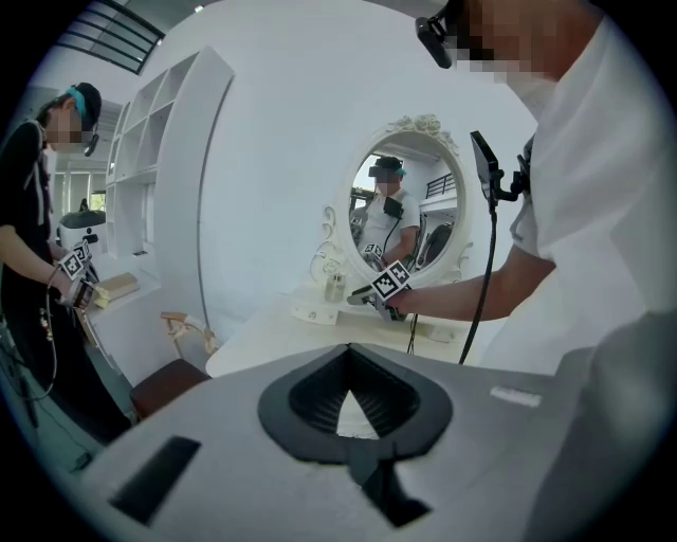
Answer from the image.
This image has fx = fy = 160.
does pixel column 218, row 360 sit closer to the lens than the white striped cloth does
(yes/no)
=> I don't see a white striped cloth.
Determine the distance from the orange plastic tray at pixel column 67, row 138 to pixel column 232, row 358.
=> No orange plastic tray in view, so I can't say.
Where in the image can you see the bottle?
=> column 335, row 286
